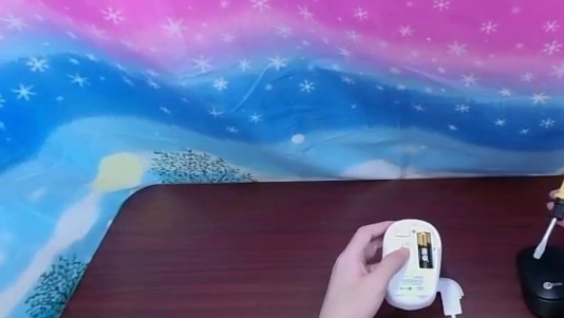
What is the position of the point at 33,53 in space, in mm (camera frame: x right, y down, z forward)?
(-250, -121, 600)

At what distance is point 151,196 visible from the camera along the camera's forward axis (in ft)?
2.583

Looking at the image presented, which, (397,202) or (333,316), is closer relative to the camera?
(333,316)

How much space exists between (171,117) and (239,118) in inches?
3.66

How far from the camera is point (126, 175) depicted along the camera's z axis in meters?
0.749

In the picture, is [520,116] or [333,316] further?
[520,116]

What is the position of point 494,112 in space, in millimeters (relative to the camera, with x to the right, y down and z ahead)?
(223, -56, 497)

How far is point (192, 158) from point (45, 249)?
8.01 inches

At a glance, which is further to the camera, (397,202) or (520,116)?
(397,202)

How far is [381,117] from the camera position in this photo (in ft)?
1.982

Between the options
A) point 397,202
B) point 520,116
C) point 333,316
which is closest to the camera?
point 333,316

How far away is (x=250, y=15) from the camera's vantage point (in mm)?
523

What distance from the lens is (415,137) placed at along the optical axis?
61.9 cm

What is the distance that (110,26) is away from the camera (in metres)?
0.495

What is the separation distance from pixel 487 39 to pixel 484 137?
0.184 metres

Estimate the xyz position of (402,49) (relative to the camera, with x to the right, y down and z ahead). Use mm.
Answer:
(113, -117, 463)

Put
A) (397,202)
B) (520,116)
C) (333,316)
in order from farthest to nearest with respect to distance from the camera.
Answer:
(397,202), (520,116), (333,316)

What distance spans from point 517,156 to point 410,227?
21.6cm

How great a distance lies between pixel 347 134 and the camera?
628 mm

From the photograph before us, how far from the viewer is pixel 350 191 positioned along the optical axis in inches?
27.96

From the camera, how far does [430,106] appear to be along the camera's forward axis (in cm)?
53.1

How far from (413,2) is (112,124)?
42.3 cm

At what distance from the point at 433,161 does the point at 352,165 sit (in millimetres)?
111
